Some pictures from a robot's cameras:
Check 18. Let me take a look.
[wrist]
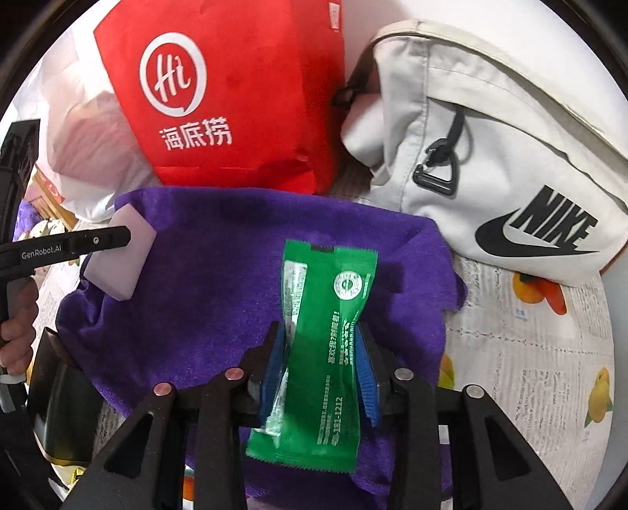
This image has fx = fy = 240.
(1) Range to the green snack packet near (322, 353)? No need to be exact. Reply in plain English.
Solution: I'd estimate 11 cm.
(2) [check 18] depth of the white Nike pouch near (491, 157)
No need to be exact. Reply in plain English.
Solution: Somewhere near 12 cm.
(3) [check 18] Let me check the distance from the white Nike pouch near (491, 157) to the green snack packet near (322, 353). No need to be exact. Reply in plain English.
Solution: Looks like 16 cm.
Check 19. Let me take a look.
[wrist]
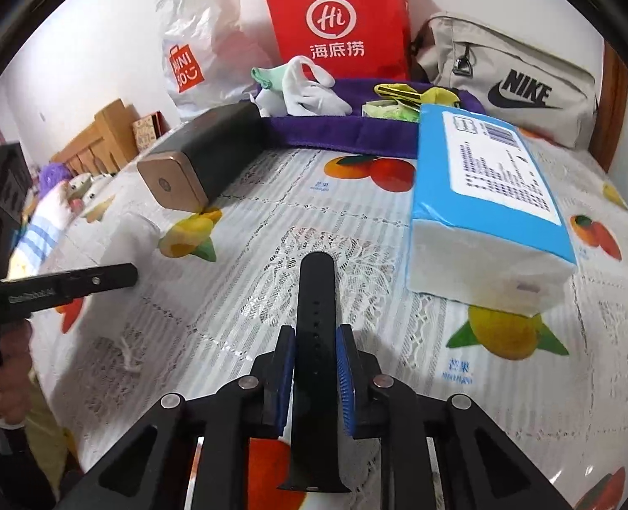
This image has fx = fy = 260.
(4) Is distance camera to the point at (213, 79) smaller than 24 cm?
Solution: no
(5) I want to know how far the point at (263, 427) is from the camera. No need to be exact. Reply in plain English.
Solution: 6 cm from the camera.
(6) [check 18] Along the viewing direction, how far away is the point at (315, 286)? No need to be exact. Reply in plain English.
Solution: It's 13 cm away.
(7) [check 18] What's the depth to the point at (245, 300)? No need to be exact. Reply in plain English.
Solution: 18 cm or so.
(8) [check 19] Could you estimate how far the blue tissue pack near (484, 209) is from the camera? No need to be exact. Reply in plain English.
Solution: 9 cm, roughly.
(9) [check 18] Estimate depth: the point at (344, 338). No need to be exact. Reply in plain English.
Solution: It's roughly 12 cm from the lens.
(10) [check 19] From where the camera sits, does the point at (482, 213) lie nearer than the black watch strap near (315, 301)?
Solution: yes
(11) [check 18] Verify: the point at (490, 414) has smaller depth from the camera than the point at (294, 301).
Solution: yes
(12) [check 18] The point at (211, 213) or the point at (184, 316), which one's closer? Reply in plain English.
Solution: The point at (184, 316), by the look of it.
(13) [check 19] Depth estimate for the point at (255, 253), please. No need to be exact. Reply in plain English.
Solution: Roughly 17 cm.
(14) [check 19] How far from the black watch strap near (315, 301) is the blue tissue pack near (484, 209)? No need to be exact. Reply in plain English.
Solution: About 10 cm, straight-line.
